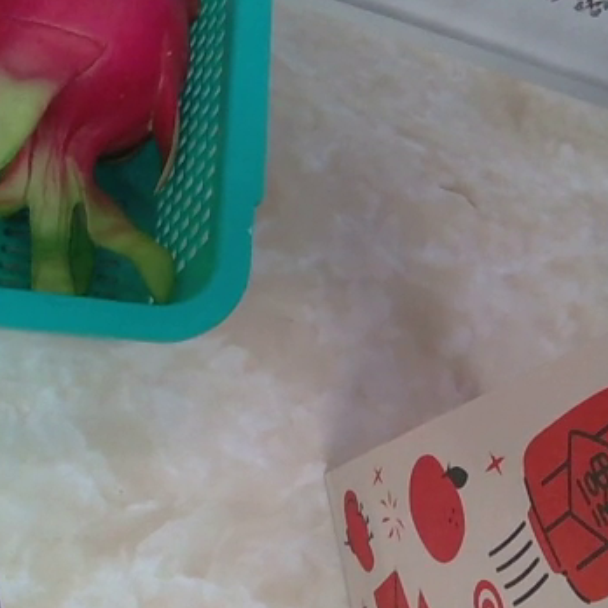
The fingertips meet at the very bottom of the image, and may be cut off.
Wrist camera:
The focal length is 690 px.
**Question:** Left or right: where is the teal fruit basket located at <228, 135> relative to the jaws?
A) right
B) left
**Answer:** B

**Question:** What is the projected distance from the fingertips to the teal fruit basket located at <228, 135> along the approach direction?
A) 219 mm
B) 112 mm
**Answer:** A

